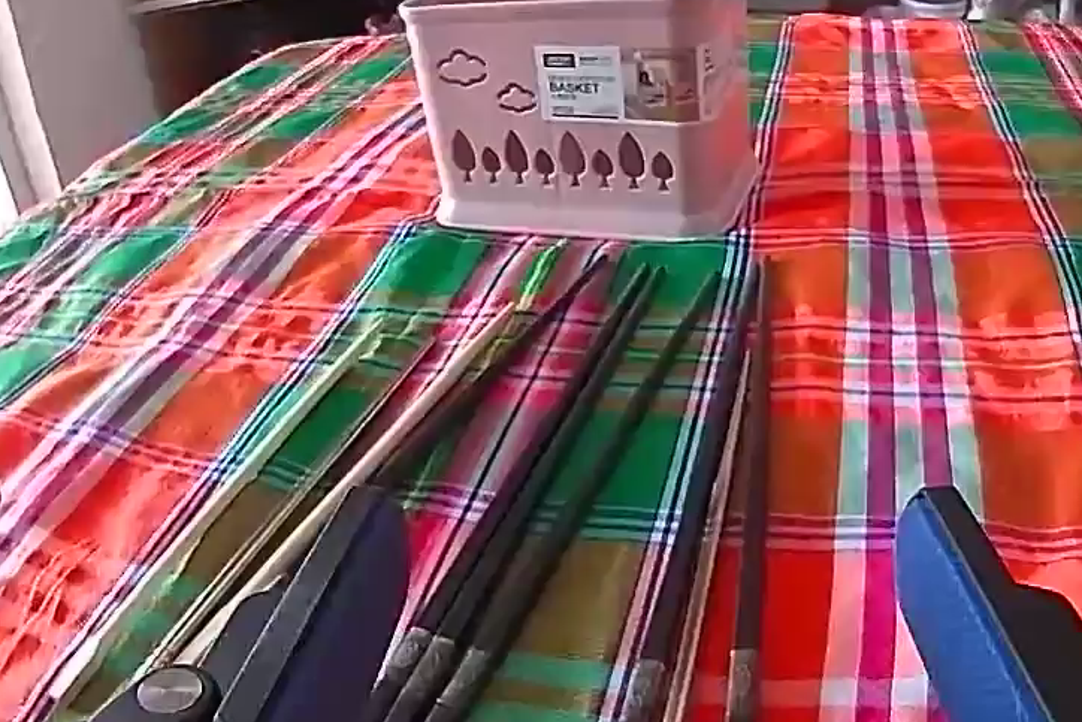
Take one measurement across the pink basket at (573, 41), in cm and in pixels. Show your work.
True size ~ 15.0 cm
Edges: (419, 80), (744, 65)
Size in the image = sqrt((744 - 419)**2 + (80 - 65)**2) = 325 px
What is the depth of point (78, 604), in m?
0.235
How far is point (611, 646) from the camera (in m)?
0.222
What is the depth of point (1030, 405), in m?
0.284
